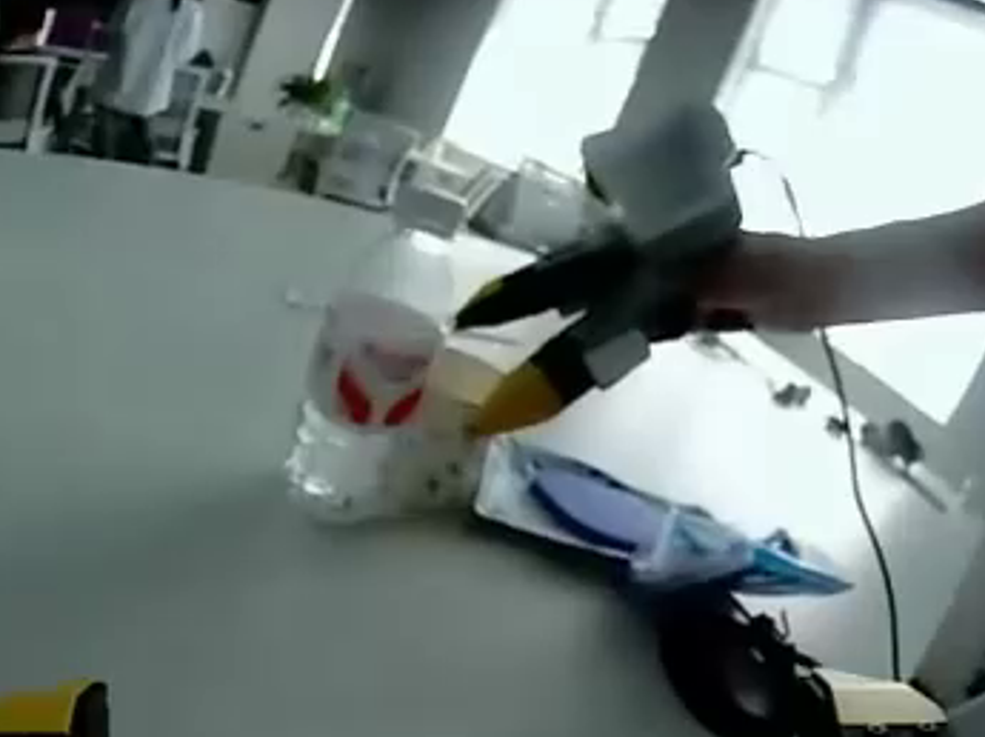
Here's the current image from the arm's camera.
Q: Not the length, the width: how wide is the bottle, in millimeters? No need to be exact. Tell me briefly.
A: About 53mm, judging by the image.
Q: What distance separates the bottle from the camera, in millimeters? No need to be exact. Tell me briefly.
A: 270mm or so.
